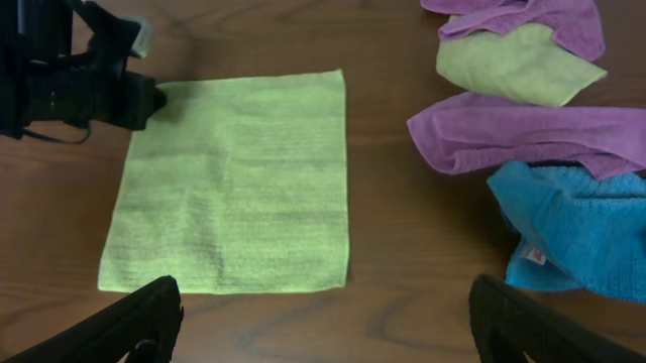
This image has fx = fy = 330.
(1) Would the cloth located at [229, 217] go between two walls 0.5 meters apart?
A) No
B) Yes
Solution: B) Yes
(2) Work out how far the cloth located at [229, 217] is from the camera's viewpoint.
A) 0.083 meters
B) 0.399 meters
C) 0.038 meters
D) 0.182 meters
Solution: B) 0.399 meters
